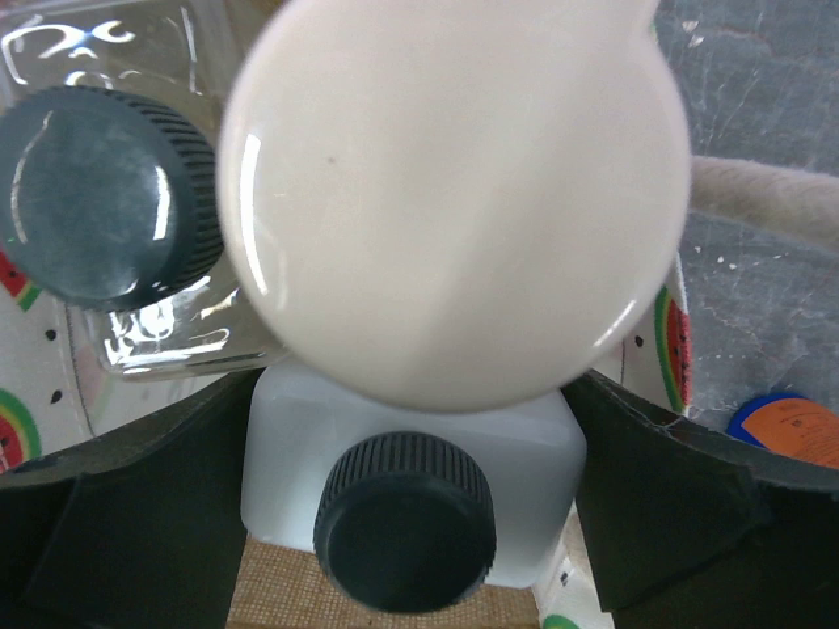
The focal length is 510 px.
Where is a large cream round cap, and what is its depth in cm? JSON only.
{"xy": [451, 197], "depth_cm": 5.0}
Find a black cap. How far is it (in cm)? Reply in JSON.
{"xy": [407, 523], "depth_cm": 9.3}
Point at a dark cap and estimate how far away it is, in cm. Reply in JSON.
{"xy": [105, 197], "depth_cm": 7.7}
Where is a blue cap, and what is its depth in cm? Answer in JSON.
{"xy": [788, 426], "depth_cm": 25.3}
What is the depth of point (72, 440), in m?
0.14
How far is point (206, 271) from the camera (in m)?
0.09
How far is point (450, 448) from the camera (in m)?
0.10
